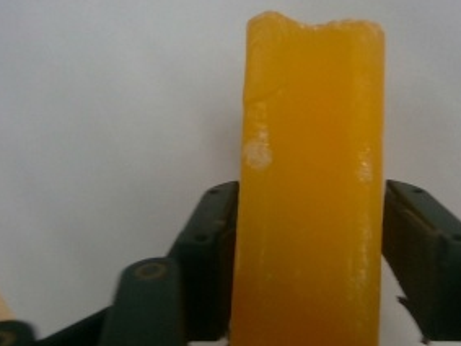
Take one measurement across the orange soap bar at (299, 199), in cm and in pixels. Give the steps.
Physical size ≈ 2.9 cm
Endpoints: (240, 198), (380, 202)
Size in the image = √((380 - 240)² + (202 - 198)²) = 140 px
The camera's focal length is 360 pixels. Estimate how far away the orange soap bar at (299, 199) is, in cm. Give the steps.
Depth = focal length · physical size / size in the image = 360 · 2.9 / 140 = 7.5 cm
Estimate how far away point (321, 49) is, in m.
0.069
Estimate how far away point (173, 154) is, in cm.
13.5
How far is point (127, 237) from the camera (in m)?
0.133
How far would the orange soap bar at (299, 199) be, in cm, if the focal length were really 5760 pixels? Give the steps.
Depth = focal length · physical size / size in the image = 5760 · 2.9 / 140 = 119.3 cm
